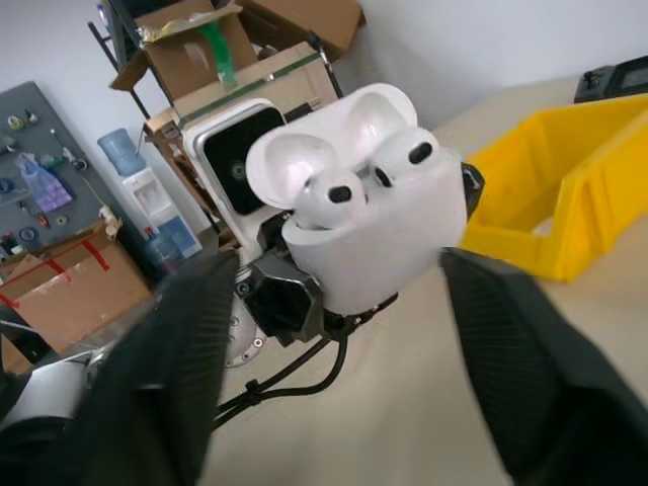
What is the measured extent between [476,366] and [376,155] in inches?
2.41

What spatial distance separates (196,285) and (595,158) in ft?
1.015

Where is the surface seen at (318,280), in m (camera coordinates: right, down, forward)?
(0.000, 0.012, 0.121)

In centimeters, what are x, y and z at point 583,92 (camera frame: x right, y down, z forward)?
(38.3, -21.3, 56.4)

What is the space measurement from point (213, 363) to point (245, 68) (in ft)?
3.395

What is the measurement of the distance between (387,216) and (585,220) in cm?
25.0

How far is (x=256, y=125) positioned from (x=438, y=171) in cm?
12.1

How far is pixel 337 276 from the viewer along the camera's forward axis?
0.114 metres

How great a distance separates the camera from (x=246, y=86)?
1.001m

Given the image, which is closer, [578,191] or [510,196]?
[578,191]

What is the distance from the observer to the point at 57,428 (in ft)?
0.819

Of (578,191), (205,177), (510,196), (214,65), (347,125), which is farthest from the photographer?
(214,65)

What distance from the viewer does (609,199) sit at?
0.290 metres

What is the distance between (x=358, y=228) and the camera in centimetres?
10.3

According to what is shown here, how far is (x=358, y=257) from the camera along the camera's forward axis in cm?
10.8

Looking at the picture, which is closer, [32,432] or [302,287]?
[302,287]

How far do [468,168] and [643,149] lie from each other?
27.5 centimetres

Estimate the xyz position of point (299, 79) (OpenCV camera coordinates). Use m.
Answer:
(-0.046, -0.425, 1.045)

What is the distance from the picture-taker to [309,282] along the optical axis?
4.82 inches

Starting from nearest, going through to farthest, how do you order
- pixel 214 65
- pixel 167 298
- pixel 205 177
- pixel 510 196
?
pixel 167 298, pixel 205 177, pixel 510 196, pixel 214 65

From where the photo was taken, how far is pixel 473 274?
0.086m

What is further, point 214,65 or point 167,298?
point 214,65

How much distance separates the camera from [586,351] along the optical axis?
0.062m
